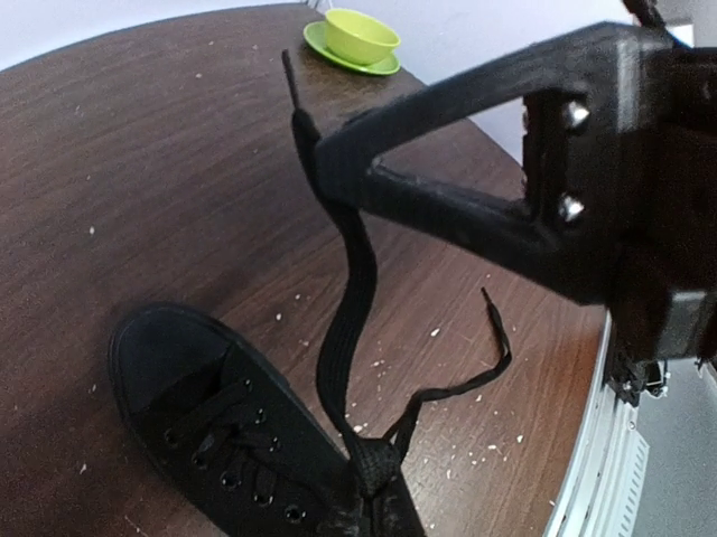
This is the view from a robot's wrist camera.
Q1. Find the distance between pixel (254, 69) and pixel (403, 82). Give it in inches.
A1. 9.1in

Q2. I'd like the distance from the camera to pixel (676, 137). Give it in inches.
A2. 2.1in

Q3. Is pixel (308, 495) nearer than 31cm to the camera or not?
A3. yes

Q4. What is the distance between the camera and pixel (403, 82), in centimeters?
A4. 51.2cm

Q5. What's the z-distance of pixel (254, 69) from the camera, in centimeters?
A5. 38.5cm

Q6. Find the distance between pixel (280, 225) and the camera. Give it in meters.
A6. 0.288m

